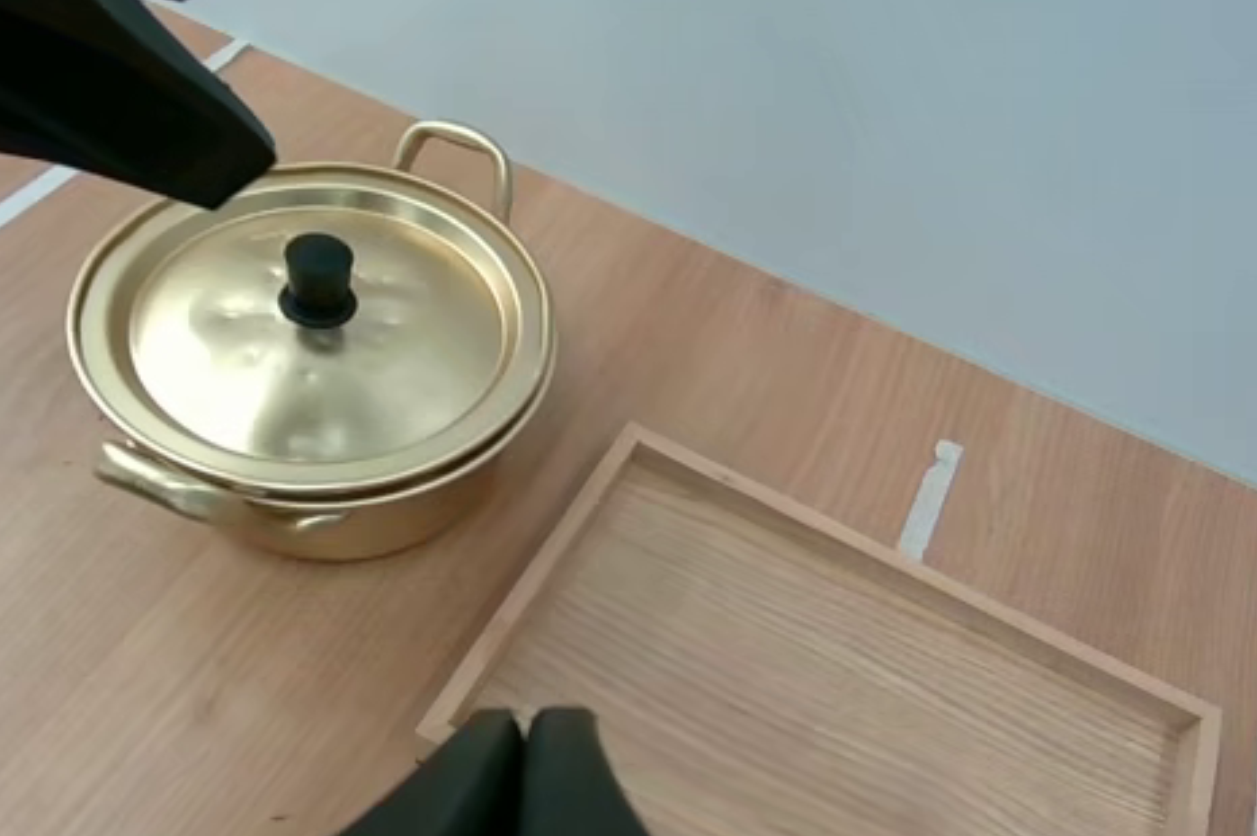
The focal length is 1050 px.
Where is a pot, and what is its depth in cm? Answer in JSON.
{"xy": [319, 489], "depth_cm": 33.4}
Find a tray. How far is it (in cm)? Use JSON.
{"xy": [848, 732], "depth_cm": 38.6}
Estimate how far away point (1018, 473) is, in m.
0.484
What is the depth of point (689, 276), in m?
0.531
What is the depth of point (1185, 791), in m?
0.378
